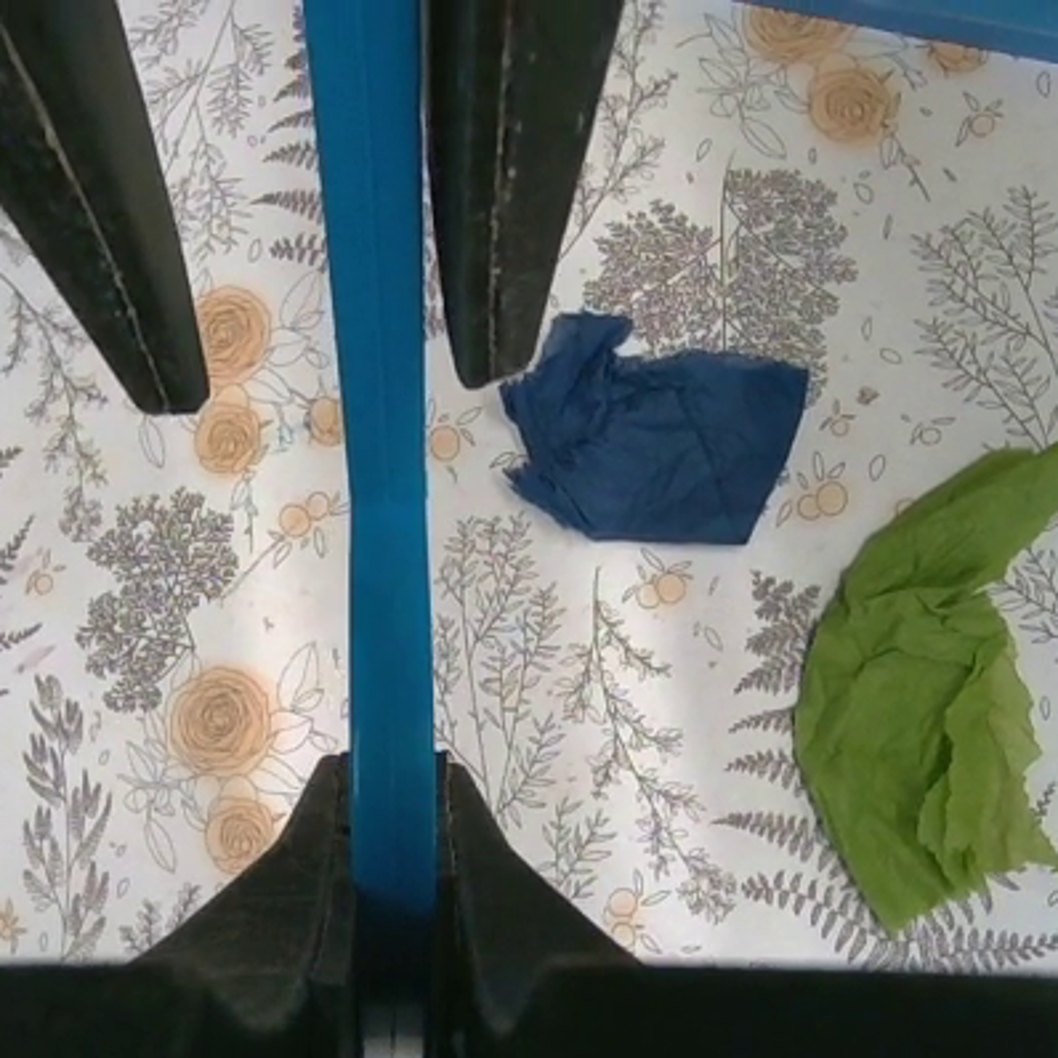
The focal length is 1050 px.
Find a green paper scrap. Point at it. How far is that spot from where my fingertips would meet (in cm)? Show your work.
Where the fingertips would meet: pixel (403, 784), depth ~ 14.9 cm
Green paper scrap: pixel (918, 745), depth ~ 32.1 cm
Ahead = object depth - fingertip depth = 32.1 - 14.9 = 17.2 cm
Right of the fingertips ~ 15.8 cm
Down from the fingertips ~ 1.1 cm
Straight-line distance = sqrt(ahead**2 + right**2 + down**2) = sqrt(17.2**2 + 15.8**2 + 1.1**2) = 23.4 cm
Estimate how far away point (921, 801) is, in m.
0.319
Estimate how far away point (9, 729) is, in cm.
39.3
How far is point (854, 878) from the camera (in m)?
0.321
